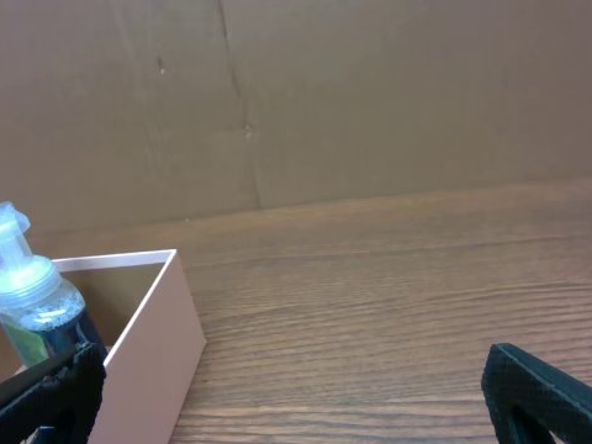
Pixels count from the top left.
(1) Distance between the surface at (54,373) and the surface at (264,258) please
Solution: 43.3cm.
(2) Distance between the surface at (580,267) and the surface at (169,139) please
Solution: 54.3cm.
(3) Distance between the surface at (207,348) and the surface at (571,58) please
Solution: 57.9cm.
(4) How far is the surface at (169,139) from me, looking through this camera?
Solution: 60.0cm.
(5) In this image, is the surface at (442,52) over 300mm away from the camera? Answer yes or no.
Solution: Yes.
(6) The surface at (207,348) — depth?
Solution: 37.5cm.
